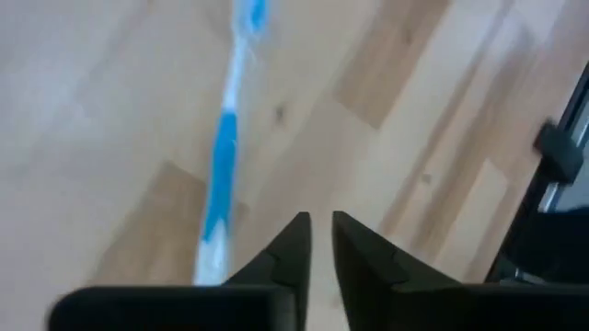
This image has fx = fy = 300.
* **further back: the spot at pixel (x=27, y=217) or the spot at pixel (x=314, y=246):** The spot at pixel (x=314, y=246)
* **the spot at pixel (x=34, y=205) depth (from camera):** 119 mm
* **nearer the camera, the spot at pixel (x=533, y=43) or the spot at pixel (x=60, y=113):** The spot at pixel (x=60, y=113)
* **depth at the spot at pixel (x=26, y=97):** 115 mm
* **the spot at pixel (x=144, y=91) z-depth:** 130 mm
